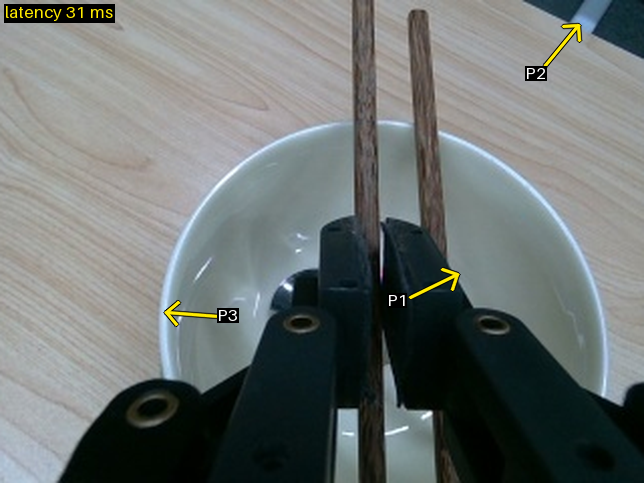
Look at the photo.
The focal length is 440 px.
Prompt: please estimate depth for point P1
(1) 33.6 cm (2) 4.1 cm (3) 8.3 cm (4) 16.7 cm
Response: 4

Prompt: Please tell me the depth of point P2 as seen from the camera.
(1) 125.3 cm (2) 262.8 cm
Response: 1

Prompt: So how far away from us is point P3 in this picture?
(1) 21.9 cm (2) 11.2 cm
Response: 2

